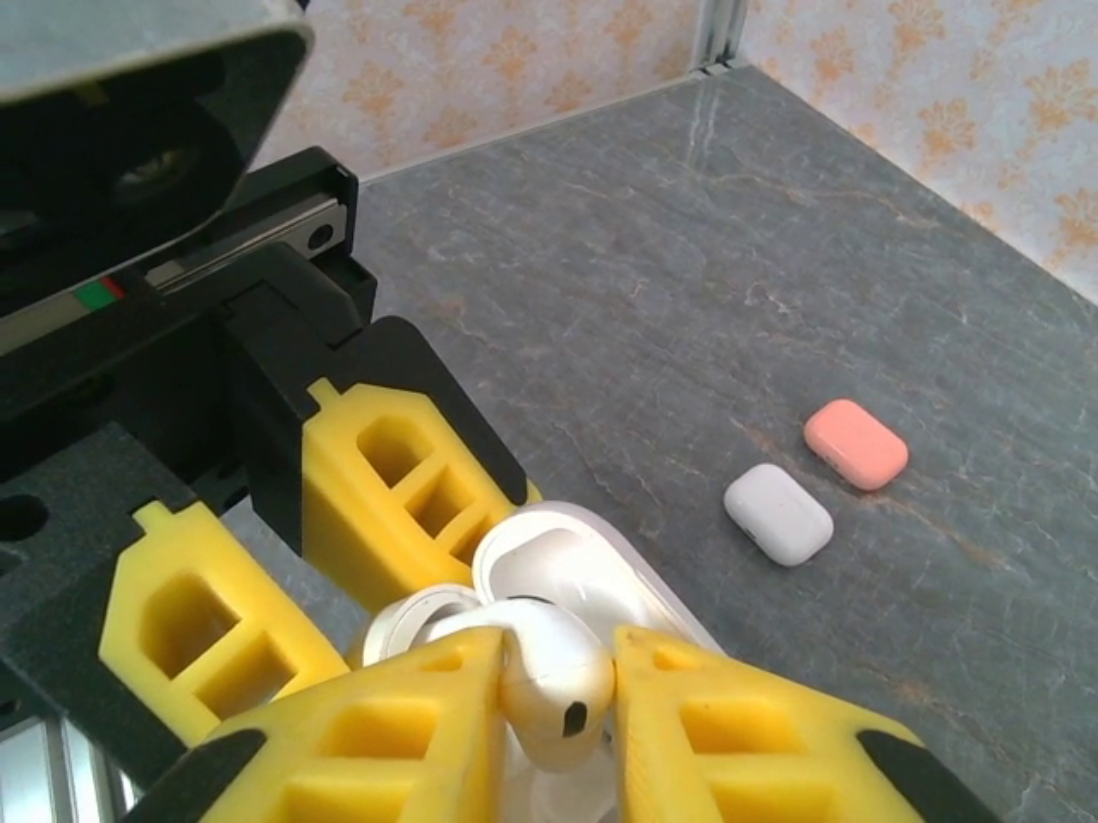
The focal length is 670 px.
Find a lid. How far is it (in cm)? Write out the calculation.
Location: (555, 552)
Edges: (487, 536), (688, 611)
Apparent size = √((688 − 487)² + (611 − 536)²) = 215 px
True size ≈ 3.1 cm
Distance = focal length × true size ÷ apparent size = 670 × 3.1 ÷ 215 = 9.7 cm
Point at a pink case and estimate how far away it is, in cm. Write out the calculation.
Location: (855, 444)
Edges: (818, 412), (892, 475)
Apparent size = √((892 − 818)² + (475 − 412)²) = 97 px
True size ≈ 5.7 cm
Distance = focal length × true size ÷ apparent size = 670 × 5.7 ÷ 97 = 39.4 cm
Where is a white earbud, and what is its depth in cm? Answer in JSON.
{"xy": [558, 669], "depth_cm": 8.2}
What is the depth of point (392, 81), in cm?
62.3
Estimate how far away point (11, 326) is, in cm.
8.6
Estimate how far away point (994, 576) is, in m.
0.38
